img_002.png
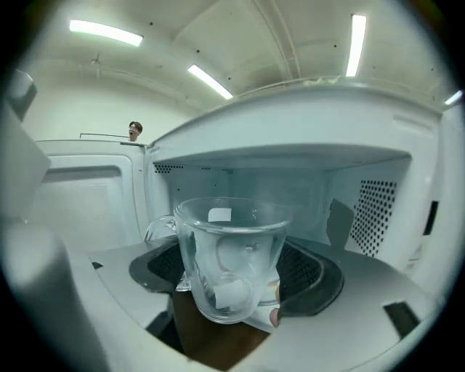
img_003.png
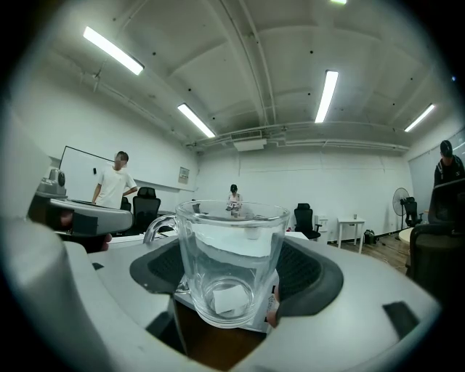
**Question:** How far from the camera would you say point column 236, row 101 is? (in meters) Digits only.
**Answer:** 2.39

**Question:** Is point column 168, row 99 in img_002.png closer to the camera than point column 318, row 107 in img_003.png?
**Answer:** No

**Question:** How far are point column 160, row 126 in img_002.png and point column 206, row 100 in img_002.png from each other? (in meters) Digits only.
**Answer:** 1.68

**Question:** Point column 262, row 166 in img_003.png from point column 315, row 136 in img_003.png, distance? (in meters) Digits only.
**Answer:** 1.99

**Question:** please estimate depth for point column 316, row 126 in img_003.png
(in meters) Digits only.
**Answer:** 2.70

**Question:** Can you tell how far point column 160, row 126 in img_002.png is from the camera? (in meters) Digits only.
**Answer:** 2.37

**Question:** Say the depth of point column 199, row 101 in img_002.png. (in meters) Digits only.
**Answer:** 2.75

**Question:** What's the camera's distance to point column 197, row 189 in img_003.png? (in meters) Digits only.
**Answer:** 4.26

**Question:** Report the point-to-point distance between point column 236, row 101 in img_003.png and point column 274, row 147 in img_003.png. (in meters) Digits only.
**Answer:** 1.85

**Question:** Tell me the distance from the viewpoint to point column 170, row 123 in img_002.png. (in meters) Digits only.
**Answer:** 2.58

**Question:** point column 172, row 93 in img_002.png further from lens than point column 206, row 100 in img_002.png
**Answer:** No

